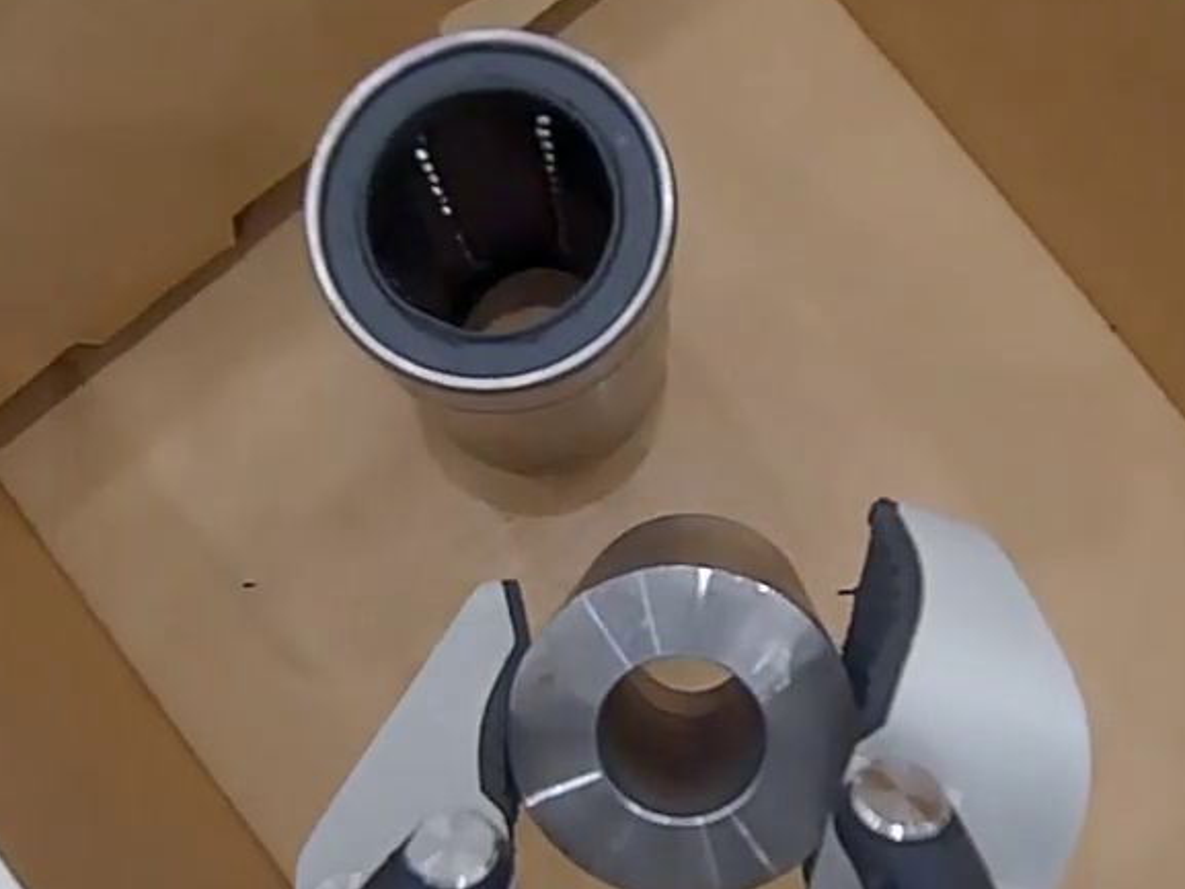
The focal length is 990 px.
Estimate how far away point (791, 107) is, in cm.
19.5
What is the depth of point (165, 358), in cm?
20.1
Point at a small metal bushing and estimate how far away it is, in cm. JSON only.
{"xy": [485, 187], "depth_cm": 15.6}
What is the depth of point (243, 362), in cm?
20.0
